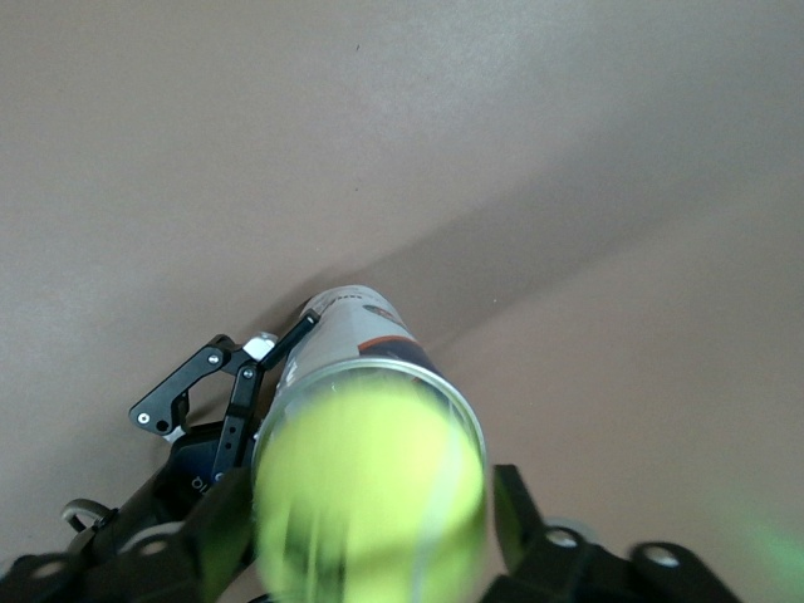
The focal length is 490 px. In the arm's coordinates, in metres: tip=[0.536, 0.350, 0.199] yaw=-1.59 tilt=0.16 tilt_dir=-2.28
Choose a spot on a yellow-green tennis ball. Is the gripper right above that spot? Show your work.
Yellow-green tennis ball: pixel (369, 501)
Going straight down, the gripper lands at: (372, 480)
Error right in the image ~ -0.002 m
Error up in the image ~ 0.016 m (measured parallel to the ground, though from here the point appears below the landing spot)
Image right, in the arm's axes = (cos(yaw), sin(yaw)) = (cos(-1.59), sin(-1.59)) = (-0.019, -1.000)
Image up, in the arm's axes = (-sin(yaw), cos(yaw)) = (1.000, -0.019)
Move = error right * image right + error up * image up = -0.002 * (-0.019, -1.000) + 0.016 * (1.000, -0.019) = (0.016, 0.002) m
Target = tip + move = (0.536, 0.350) + (0.016, 0.002) = (0.552, 0.352) m
Distance to move = sqrt(0.016**2 + 0.002**2) = 0.016 m
Lined up (within 0.02 m)? 0.016 < 0.02, so yes
